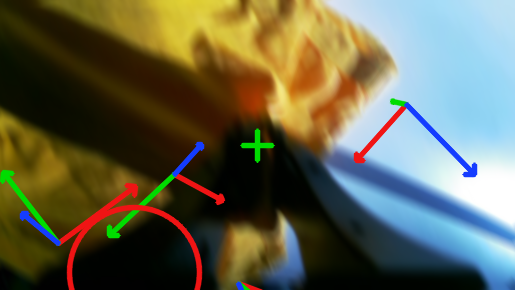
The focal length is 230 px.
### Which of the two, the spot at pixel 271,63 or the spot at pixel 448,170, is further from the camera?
spot at pixel 448,170

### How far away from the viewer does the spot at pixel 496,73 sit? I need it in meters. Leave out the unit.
0.184

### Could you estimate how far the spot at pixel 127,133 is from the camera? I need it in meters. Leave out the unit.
0.140

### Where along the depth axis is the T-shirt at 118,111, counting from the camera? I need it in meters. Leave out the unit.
0.138

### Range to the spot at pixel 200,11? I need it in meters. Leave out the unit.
0.134

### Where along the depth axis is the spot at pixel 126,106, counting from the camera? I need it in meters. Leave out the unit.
0.138

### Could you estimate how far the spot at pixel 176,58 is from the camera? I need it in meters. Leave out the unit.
0.133

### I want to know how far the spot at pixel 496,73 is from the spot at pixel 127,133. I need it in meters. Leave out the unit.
0.286

